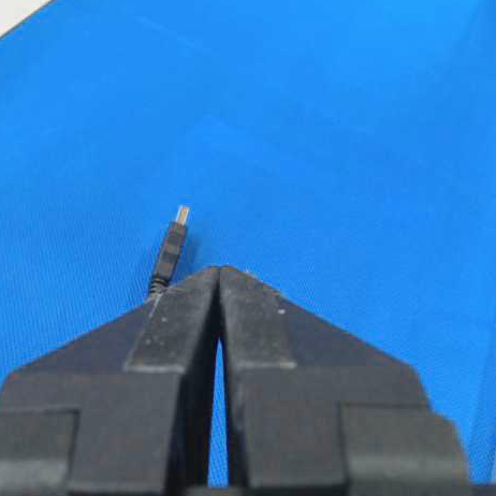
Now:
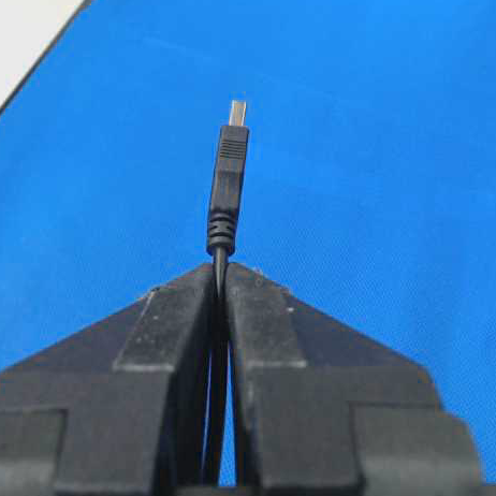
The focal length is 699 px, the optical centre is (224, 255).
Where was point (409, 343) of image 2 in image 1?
[339, 317]
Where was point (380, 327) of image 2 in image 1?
[315, 300]
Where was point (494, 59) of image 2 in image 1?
[449, 106]
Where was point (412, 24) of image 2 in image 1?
[382, 64]
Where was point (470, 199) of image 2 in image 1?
[413, 210]
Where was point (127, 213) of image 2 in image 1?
[92, 161]
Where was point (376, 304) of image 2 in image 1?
[314, 280]
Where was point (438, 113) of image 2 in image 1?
[394, 137]
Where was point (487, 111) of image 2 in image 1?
[438, 144]
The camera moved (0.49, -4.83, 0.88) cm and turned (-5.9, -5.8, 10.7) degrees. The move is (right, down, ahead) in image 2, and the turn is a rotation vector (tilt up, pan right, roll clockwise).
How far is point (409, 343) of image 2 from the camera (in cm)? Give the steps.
Same point in image 1: (339, 317)
Lens distortion: small
With the camera's turn undone = (339, 317) rotated by (5.9, 5.8, -10.7) degrees = (415, 216)
Shift in y = 216 - 343 = -127 px
Pixels from centre = 216 - 255 = -39 px
Depth = (focal length * move down - pixels from centre * move ahead) / shift = (699 * (-4.83) - (-39) * 0.88) / (-127) = (-3376.17 - (-34.32)) / (-127) = -3341.85 / (-127) = 26.3 cm
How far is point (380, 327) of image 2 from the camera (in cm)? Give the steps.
Same point in image 1: (315, 300)
Lens distortion: small
With the camera's turn undone = (315, 300) rotated by (5.9, 5.8, -10.7) degrees = (388, 204)
Shift in y = 204 - 327 = -123 px
Pixels from centre = 204 - 255 = -51 px
Depth = (focal length * move down - pixels from centre * move ahead) / shift = (699 * (-4.83) - (-51) * 0.88) / (-123) = (-3376.17 - (-44.88)) / (-123) = -3331.29 / (-123) = 27.1 cm
